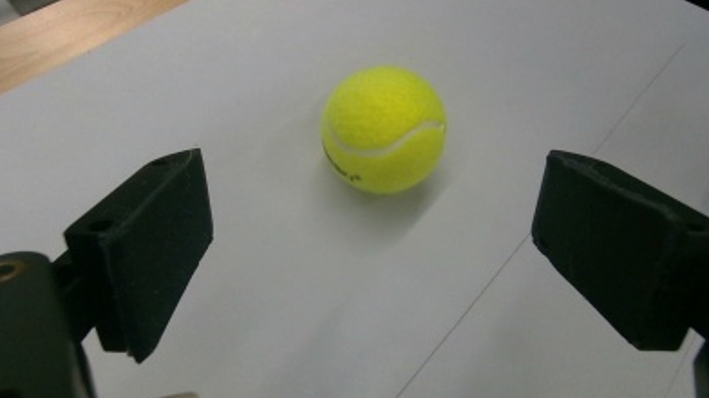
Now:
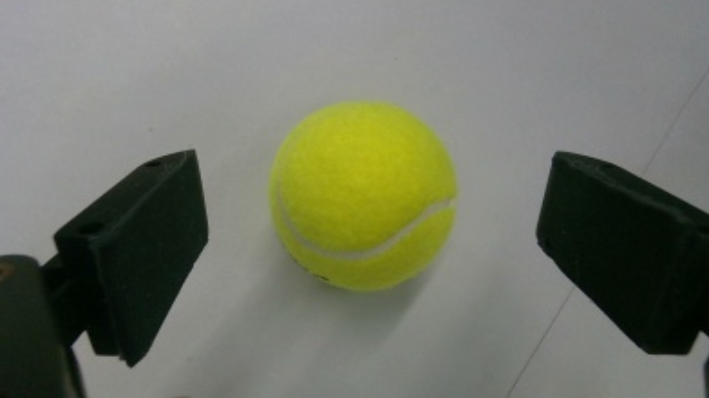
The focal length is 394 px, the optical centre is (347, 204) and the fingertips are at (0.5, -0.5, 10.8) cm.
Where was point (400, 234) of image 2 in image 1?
[405, 137]
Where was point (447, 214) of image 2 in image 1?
[439, 132]
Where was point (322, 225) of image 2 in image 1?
[356, 131]
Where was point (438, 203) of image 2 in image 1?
[431, 122]
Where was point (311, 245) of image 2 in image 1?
[349, 147]
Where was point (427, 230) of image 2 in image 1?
[424, 138]
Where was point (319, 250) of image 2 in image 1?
[354, 151]
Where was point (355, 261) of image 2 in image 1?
[378, 155]
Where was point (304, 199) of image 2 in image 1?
[345, 117]
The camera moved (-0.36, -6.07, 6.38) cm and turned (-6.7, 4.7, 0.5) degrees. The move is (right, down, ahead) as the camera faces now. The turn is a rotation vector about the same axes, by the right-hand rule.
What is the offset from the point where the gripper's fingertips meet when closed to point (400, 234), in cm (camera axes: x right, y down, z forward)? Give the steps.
Match in image 1: (405, 137)
Lens distortion: small
Corrected for the turn = (405, 137) rotated by (6.7, -4.7, -0.5) degrees = (373, 89)
Shift in y = 89 - 234 = -145 px
Pixels from centre = 89 - 204 = -115 px
Depth = (focal length · move down - pixels from centre · move ahead) / shift = (394 · (-6.07) - (-115) · 6.38) / (-145) = (-2391.58 - (-733.7)) / (-145) = -1657.88 / (-145) = 11.4 cm
Right of the camera = (x - centre x) · depth / focal length = (400 - 347) · 11.4 / 394 = 1.5 cm
Down from the camera = (y - centre y) · depth / focal length = (234 - 204) · 11.4 / 394 = 0.9 cm
From the fingertips = (right, down, depth) - fingertips = (1.5, 0.9, 11.4) - (0.5, -0.5, 10.8) = (1.0, 1.4, 0.6) cm
Would closing now pinch that exact spot? maybe
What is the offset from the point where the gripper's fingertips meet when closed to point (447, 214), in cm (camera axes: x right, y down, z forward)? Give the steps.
Match in image 1: (439, 132)
Lens distortion: small
Corrected for the turn = (439, 132) rotated by (6.7, -4.7, -0.5) degrees = (407, 84)
Shift in y = 84 - 214 = -130 px
Pixels from centre = 84 - 204 = -120 px
Depth = (focal length · move down - pixels from centre · move ahead) / shift = (394 · (-6.07) - (-120) · 6.38) / (-130) = (-2391.58 - (-765.6)) / (-130) = -1625.98 / (-130) = 12.5 cm
Right of the camera = (x - centre x) · depth / focal length = (447 - 347) · 12.5 / 394 = 3.2 cm
Down from the camera = (y - centre y) · depth / focal length = (214 - 204) · 12.5 / 394 = 0.3 cm
From the fingertips = (right, down, depth) - fingertips = (3.2, 0.3, 12.5) - (0.5, -0.5, 10.8) = (2.7, 0.8, 1.7) cm
Would closing now pinch that exact spot? maybe
